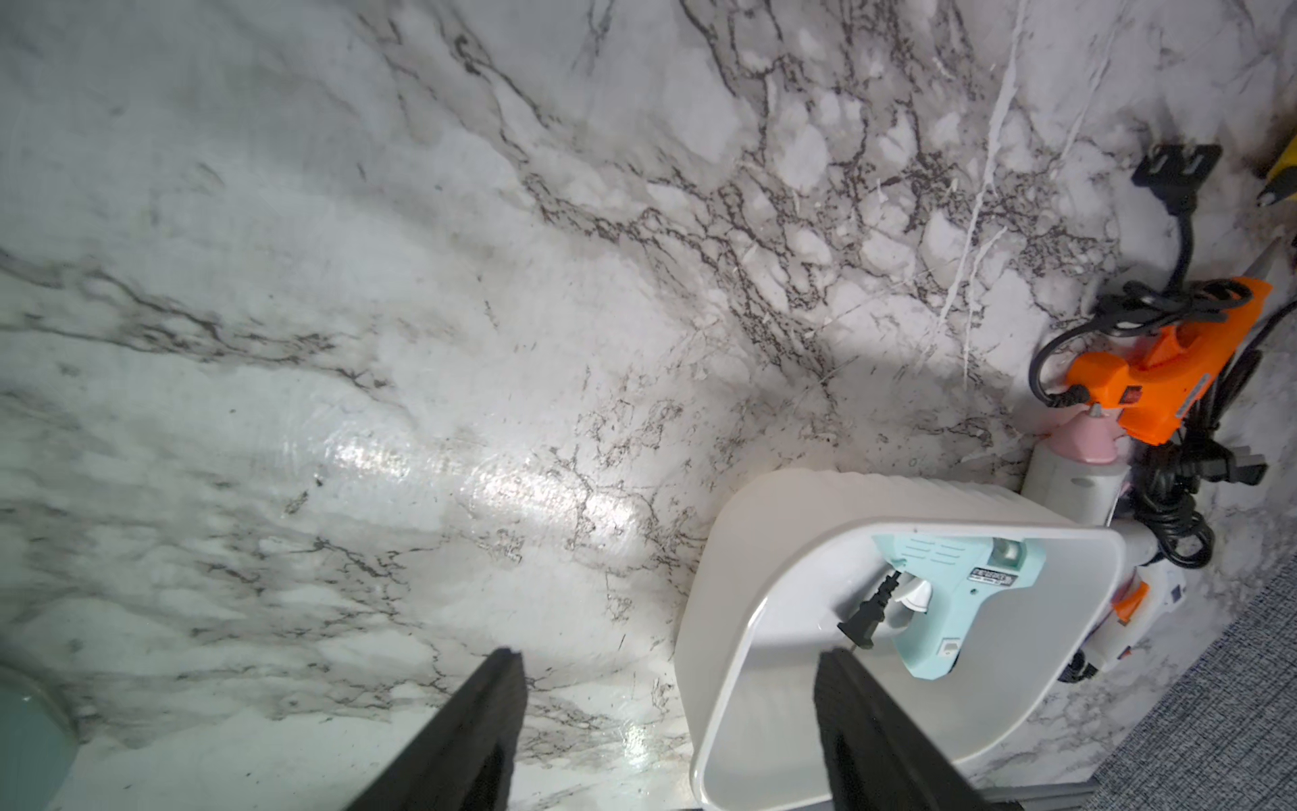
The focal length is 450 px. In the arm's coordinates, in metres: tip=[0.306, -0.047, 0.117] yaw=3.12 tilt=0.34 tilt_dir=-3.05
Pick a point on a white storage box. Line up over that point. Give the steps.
White storage box: pixel (790, 564)
Where the gripper would land: (577, 434)
Gap right in the picture ≈ 0.064 m
Gap up in the picture ≈ -0.029 m
Picture right, in the arm's axes = (cos(yaw), sin(yaw)) = (cos(3.12), sin(3.12)) = (-1.000, 0.022)
Picture up, in the arm's axes = (-sin(yaw), cos(yaw)) = (-0.022, -1.000)
Move = gap right × picture right + gap up × picture up = 0.064 × (-1.000, 0.022) + (-0.029) × (-0.022, -1.000) = (-0.063, 0.030) m
Goal = tip + move = (0.306, -0.047) + (-0.063, 0.030) = (0.243, -0.017) m
Distance to move = √((-0.063)² + 0.030²) = 0.070 m
Lined up to begin with (within 0.02 m)? 0.070 ≥ 0.02, so no
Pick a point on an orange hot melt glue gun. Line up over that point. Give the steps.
Orange hot melt glue gun: pixel (1155, 384)
Where the gripper would land: (577, 434)
Gap right in the picture ≈ 0.336 m
Gap up in the picture ≈ -0.013 m (measured parallel to the ground, though from here the point appears above the landing spot)
Picture right, in the arm's axes = (cos(yaw), sin(yaw)) = (cos(3.12), sin(3.12)) = (-1.000, 0.022)
Picture up, in the arm's axes = (-sin(yaw), cos(yaw)) = (-0.022, -1.000)
Move = gap right × picture right + gap up × picture up = 0.336 × (-1.000, 0.022) + (-0.013) × (-0.022, -1.000) = (-0.336, 0.020) m
Goal = tip + move = (0.306, -0.047) + (-0.336, 0.020) = (-0.030, -0.027) m
Distance to move = √((-0.336)² + 0.020²) = 0.337 m
Lined up to begin with (within 0.02 m)? 0.337 ≥ 0.02, so no
